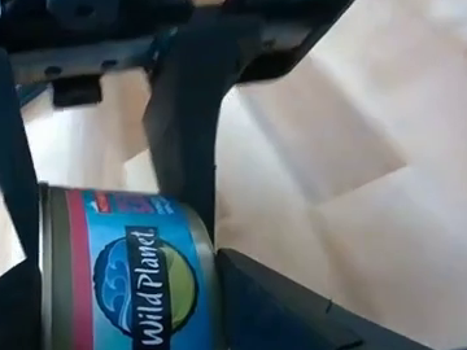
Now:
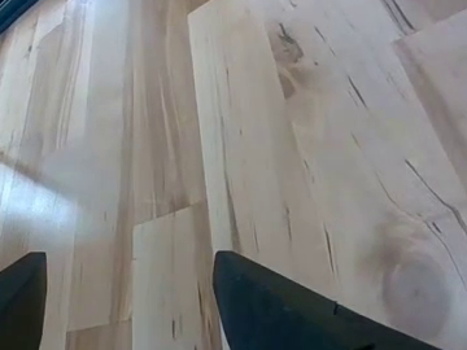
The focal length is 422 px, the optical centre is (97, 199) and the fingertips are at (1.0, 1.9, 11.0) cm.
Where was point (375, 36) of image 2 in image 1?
[291, 205]
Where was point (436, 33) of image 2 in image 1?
[339, 206]
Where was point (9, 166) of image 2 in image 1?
out of view
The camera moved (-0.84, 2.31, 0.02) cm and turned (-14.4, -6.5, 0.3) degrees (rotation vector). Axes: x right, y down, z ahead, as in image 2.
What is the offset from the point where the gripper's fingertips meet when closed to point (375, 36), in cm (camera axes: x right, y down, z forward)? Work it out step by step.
In image 1: (291, 205)
Lens distortion: small
Corrected for the turn = (291, 205) rotated by (14.4, 6.5, -0.3) degrees = (359, 93)
Parallax in y = 93 - 36 = 57 px
Pixels from centre = 93 - 199 = -106 px
Depth = (focal length * move down - pixels from centre * move ahead) / parallax = (422 * 2.31 - (-106) * 0.02) / 57 = (974.82 - (-2.12)) / 57 = 976.94 / 57 = 17.1 cm
Right of the camera ~ 11.4 cm
Down from the camera ~ -6.7 cm
From the fingertips = (right, down, depth) - fingertips = (11.4, -6.7, 17.1) - (1.0, 1.9, 11.0) = (10.4, -8.6, 6.1) cm
Between the fingers? no
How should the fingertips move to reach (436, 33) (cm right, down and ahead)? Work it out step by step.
In image 1: (339, 206)
Lens distortion: small
Corrected for the turn = (339, 206) rotated by (14.4, 6.5, -0.3) degrees = (416, 93)
Parallax in y = 93 - 33 = 60 px
Pixels from centre = 93 - 199 = -106 px
Depth = (focal length * move down - pixels from centre * move ahead) / parallax = (422 * 2.31 - (-106) * 0.02) / 60 = (974.82 - (-2.12)) / 60 = 976.94 / 60 = 16.3 cm
Right of the camera ~ 13.3 cm
Down from the camera ~ -6.5 cm
From the fingertips = (right, down, depth) - fingertips = (13.3, -6.5, 16.3) - (1.0, 1.9, 11.0) = (12.3, -8.4, 5.3) cm
Between the fingers? no
